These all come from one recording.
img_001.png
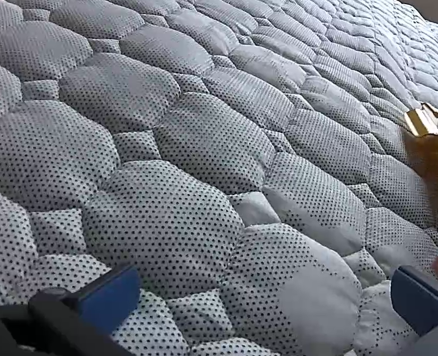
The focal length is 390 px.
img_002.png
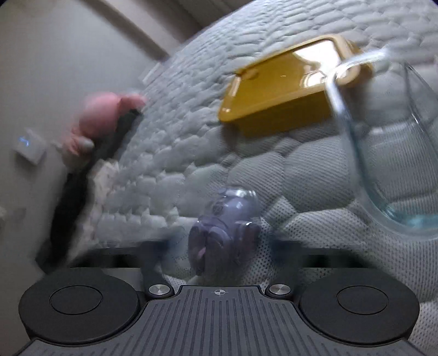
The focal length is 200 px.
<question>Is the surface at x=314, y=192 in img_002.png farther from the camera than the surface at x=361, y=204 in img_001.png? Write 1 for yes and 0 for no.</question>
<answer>0</answer>
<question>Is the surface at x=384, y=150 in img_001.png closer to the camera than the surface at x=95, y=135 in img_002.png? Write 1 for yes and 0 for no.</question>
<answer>1</answer>
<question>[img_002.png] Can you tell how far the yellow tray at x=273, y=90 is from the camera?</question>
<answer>226 millimetres</answer>
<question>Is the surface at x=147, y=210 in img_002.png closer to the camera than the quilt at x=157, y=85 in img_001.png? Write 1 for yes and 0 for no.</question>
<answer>0</answer>
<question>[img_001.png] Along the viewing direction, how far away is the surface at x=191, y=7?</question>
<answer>371 millimetres</answer>
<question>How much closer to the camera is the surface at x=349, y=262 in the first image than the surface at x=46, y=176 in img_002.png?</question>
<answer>558 millimetres</answer>
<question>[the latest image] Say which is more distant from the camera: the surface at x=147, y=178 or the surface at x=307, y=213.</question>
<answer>the surface at x=147, y=178</answer>
